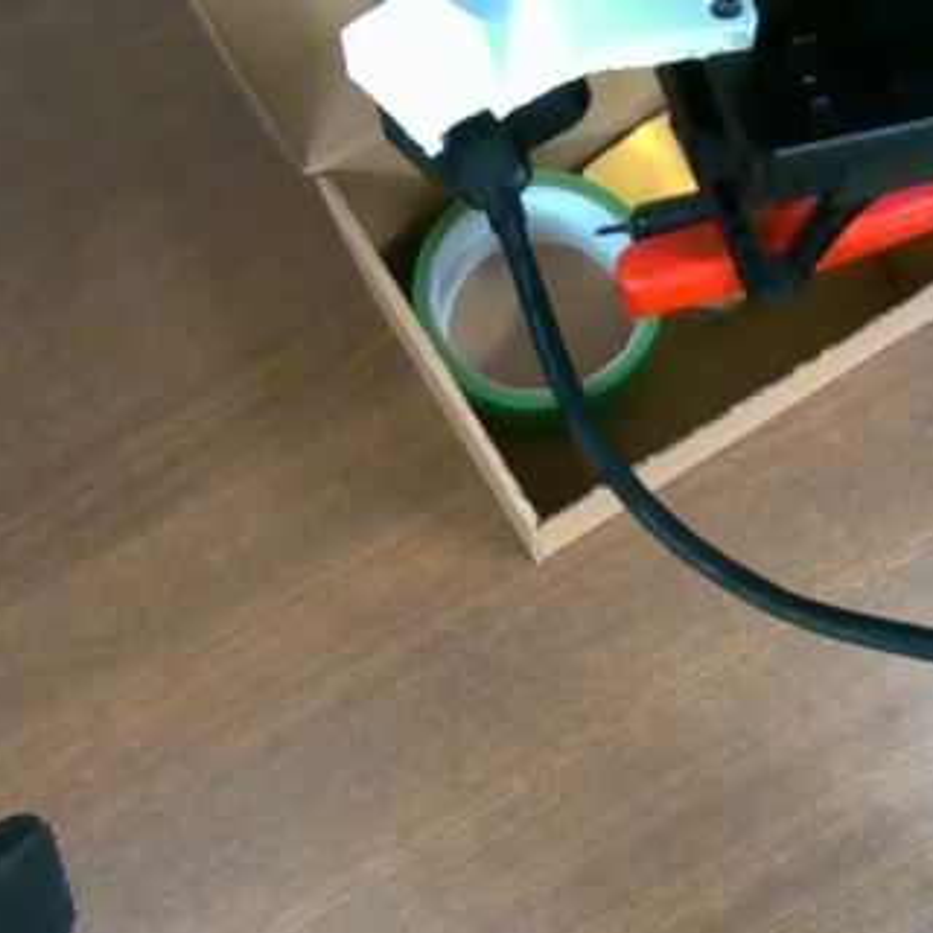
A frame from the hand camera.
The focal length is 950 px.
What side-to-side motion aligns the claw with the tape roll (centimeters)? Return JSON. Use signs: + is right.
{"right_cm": 1.3}
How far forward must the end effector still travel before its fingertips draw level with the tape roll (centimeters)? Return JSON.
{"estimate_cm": 30.6}
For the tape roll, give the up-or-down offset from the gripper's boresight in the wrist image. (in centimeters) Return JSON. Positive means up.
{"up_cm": 2.4}
